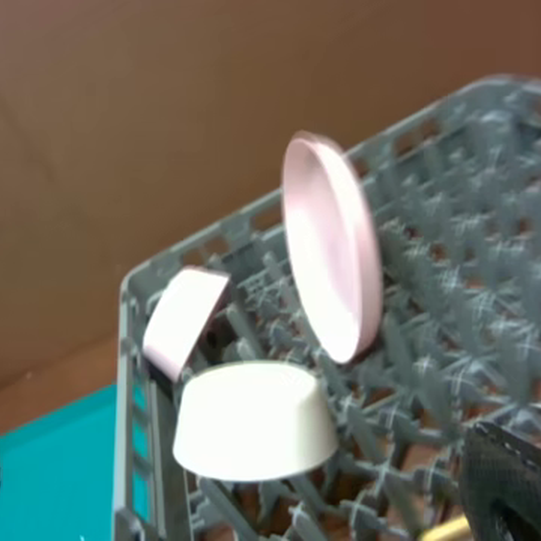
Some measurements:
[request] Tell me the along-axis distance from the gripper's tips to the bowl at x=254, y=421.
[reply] about 177 mm
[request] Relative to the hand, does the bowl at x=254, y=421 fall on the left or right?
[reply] right
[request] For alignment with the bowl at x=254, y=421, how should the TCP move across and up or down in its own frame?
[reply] 17 mm to the right / 153 mm down
